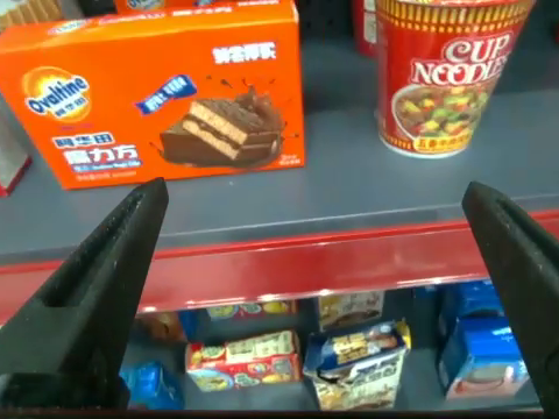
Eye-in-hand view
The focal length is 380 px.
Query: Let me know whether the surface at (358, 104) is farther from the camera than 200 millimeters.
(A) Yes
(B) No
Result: (A)
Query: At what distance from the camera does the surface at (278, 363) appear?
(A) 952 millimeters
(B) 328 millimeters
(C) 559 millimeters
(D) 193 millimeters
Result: (C)
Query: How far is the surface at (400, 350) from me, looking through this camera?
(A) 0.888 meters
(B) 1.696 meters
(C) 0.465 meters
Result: (C)
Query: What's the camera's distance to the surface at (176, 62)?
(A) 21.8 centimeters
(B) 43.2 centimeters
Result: (A)
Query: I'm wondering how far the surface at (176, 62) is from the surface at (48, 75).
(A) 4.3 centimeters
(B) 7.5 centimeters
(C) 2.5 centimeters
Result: (B)
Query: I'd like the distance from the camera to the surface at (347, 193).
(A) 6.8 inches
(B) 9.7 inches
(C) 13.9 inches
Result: (B)
